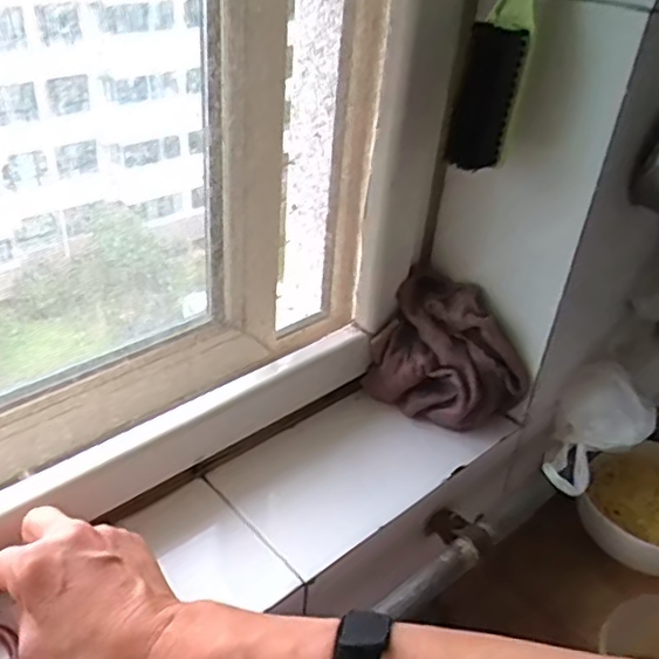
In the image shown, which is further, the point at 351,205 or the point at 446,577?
the point at 351,205

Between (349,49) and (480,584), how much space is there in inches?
19.03

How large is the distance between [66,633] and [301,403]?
31.2 centimetres

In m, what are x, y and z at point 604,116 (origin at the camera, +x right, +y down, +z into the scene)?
(0.173, -0.135, 0.443)

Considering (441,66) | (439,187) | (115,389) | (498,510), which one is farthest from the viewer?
(498,510)

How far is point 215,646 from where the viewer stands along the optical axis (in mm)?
311

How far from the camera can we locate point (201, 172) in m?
0.48

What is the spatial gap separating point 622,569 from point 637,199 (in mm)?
334

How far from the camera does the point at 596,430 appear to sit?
1.908 ft

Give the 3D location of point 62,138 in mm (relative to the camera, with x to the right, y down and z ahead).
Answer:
(-186, -132, 459)

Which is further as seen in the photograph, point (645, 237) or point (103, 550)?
point (645, 237)

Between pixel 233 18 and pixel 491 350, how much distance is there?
0.31 meters

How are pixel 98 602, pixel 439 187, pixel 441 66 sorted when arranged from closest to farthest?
pixel 98 602 < pixel 441 66 < pixel 439 187

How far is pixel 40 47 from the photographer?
0.43 m

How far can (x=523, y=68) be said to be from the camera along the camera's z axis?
439mm

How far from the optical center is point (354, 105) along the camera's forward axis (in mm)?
546

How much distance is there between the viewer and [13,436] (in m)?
0.40

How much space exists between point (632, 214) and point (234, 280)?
0.31 meters

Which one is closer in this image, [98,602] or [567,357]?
[98,602]

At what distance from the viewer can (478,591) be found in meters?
0.64

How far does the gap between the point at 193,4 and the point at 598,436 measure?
17.90 inches

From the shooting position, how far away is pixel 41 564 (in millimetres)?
328

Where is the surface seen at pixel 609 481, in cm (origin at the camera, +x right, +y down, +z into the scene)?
(26.8, 14.7, 67.6)
